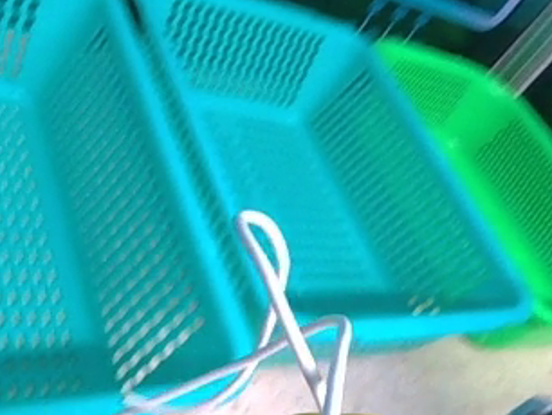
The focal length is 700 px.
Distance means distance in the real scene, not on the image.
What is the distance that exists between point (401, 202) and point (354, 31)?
19.1cm

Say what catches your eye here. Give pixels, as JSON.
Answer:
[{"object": "pale cable", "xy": [282, 307]}]

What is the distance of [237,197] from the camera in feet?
1.986

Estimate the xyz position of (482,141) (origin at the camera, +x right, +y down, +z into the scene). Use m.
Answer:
(0.264, -0.084, 0.880)

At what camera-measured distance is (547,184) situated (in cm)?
80.7

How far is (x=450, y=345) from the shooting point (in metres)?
0.626

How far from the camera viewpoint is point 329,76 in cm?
71.5

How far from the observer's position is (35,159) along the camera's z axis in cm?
51.4

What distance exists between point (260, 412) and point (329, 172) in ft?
0.943

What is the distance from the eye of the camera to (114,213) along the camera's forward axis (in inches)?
17.84

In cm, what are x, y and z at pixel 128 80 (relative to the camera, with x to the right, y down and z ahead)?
(-9.7, -8.5, 47.4)

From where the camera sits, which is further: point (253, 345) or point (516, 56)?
point (516, 56)

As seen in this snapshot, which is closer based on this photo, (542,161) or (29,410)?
(29,410)

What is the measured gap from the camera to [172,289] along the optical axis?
402 mm

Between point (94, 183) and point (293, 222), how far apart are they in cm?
20.1

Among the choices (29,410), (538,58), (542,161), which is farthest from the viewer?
(538,58)

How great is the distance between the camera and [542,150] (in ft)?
2.694

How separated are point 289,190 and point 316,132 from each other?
0.321ft
